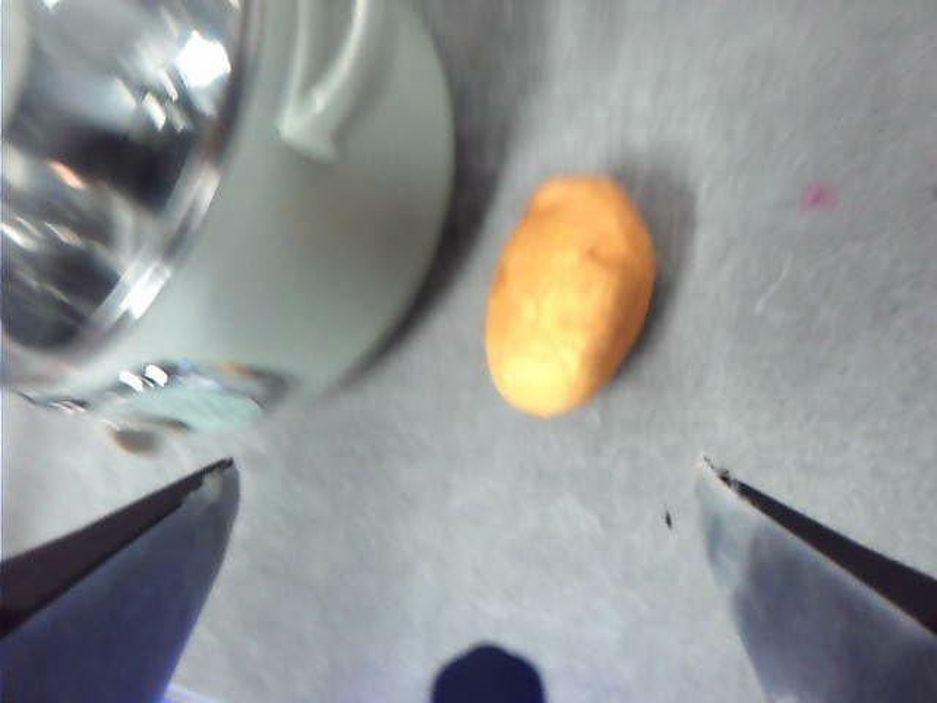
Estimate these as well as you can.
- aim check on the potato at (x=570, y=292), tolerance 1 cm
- No
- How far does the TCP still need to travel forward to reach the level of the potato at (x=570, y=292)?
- I'd say 0.110 m.
